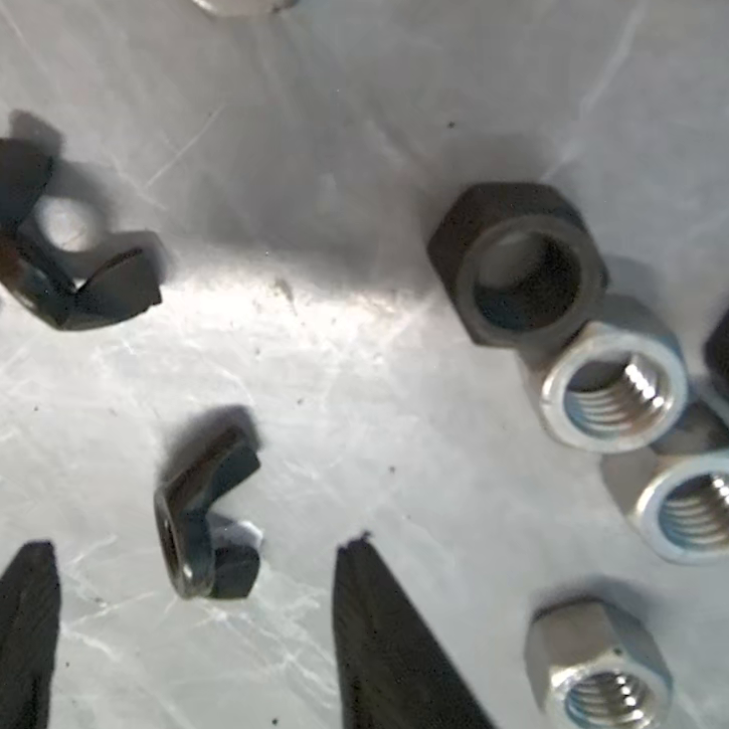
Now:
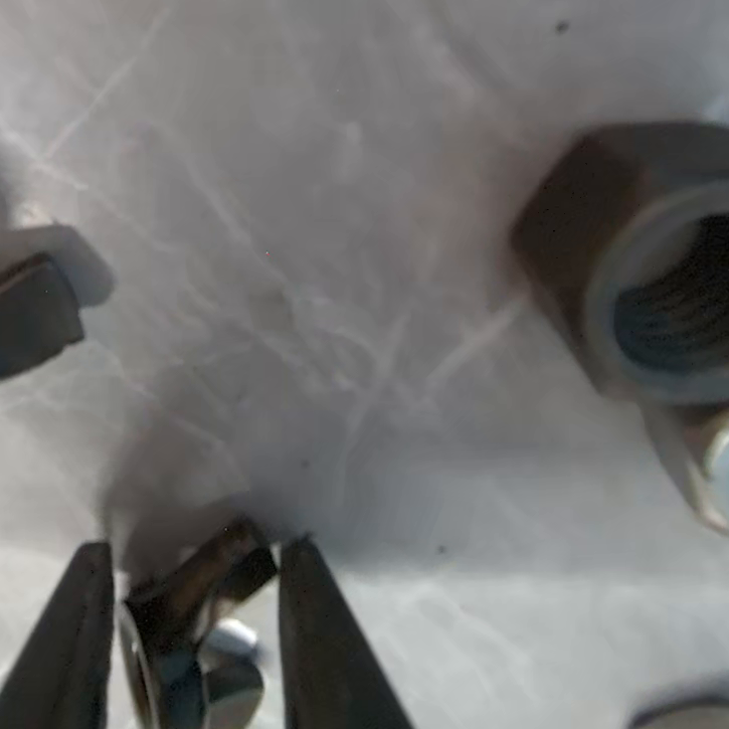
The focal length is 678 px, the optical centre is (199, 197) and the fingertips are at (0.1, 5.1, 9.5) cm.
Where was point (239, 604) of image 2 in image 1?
[230, 490]
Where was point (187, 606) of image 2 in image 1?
[195, 487]
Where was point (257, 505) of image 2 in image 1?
[267, 431]
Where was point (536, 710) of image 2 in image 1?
[464, 603]
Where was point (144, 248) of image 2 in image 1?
[199, 248]
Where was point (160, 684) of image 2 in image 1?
[184, 539]
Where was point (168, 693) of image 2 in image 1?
[188, 545]
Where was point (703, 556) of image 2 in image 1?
[571, 482]
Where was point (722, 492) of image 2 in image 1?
[556, 414]
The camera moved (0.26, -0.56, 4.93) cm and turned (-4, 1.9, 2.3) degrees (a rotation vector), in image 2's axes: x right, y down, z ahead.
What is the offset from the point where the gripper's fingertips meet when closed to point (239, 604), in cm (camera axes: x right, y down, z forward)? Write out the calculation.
Match in image 1: (230, 490)
Lens distortion: small
Corrected for the turn = (230, 490) rotated by (4, -1.9, -2.3) degrees = (217, 434)
Parallax in y = 434 - 604 = -170 px
Pixels from centre = 434 - 197 = 237 px
Depth = (focal length · move down - pixels from centre · move ahead) / parallax = (678 · (-0.56) - 237 · 4.93) / (-170) = (-379.68 - 1168.41) / (-170) = -1548.09 / (-170) = 9.1 cm
Right of the camera ≈ 0.6 cm
Down from the camera ≈ 5.1 cm
From the fingertips = (right, down, depth) - fingertips = (0.6, 5.1, 9.1) - (0.1, 5.1, 9.5) = (0.5, 0.0, -0.4) cm
Is that point where the fingertips would close? yes
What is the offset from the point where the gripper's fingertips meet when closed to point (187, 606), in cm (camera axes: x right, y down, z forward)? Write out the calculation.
Match in image 1: (195, 487)
Lens distortion: small
Corrected for the turn = (195, 487) rotated by (4, -1.9, -2.3) degrees = (183, 433)
Parallax in y = 433 - 606 = -173 px
Pixels from centre = 433 - 197 = 236 px
Depth = (focal length · move down - pixels from centre · move ahead) / parallax = (678 · (-0.56) - 236 · 4.93) / (-173) = (-379.68 - 1163.48) / (-173) = -1543.16 / (-173) = 8.9 cm
Right of the camera ≈ -0.1 cm
Down from the camera ≈ 5.0 cm
From the fingertips = (right, down, depth) - fingertips = (-0.1, 5.0, 8.9) - (0.1, 5.1, 9.5) = (-0.2, -0.1, -0.6) cm
Is that point where the fingertips would close? yes
